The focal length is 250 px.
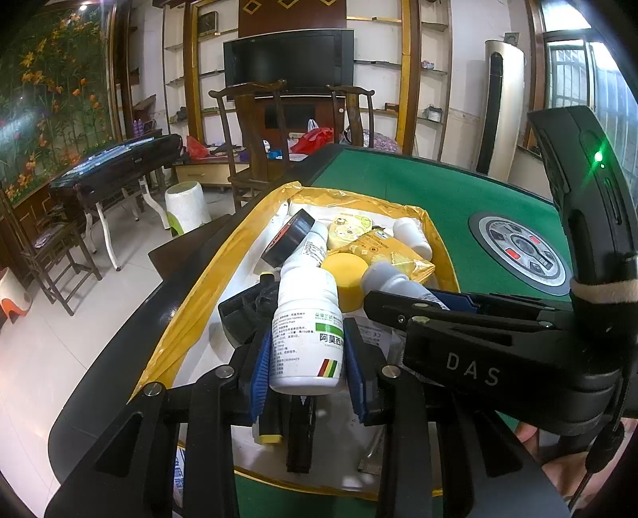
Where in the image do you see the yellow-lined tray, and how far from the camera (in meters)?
[192, 303], 0.139 meters

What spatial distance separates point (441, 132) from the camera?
1611mm

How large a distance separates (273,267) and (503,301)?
0.17 m

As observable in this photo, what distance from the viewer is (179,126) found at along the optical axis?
2.18 m

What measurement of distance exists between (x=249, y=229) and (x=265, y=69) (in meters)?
2.22

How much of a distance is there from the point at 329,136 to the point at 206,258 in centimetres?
190.4

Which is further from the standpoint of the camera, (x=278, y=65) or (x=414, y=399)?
(x=278, y=65)

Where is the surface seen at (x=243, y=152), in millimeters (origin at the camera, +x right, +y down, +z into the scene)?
(-575, -1009, 2028)

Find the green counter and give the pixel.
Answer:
[430, 187]

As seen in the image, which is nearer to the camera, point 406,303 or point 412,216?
point 406,303

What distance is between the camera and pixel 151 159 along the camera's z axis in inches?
47.69

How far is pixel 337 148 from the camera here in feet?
2.11

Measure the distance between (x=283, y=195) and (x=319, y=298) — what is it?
7.76 inches

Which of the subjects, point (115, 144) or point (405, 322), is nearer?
point (405, 322)

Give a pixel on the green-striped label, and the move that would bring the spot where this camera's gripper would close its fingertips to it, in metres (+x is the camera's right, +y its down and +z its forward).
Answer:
(306, 331), offset (0.000, -0.008, -0.036)

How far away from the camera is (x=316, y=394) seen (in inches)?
3.71

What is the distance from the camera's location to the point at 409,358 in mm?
79

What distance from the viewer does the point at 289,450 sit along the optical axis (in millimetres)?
97

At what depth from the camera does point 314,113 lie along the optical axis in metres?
1.87

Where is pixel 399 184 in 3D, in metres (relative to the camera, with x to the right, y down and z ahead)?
(0.178, -0.151, 0.433)
